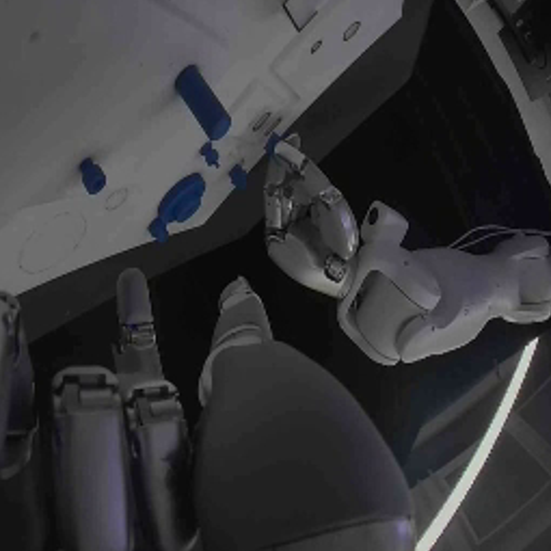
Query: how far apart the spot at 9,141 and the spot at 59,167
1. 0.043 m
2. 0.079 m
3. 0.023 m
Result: 1
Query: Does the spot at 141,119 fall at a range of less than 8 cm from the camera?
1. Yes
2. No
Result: 2
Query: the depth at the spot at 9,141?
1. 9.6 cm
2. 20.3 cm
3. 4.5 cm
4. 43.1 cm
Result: 1
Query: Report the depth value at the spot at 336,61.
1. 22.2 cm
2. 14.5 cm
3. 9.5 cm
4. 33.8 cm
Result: 4
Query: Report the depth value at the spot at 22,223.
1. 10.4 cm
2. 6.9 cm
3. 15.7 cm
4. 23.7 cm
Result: 3
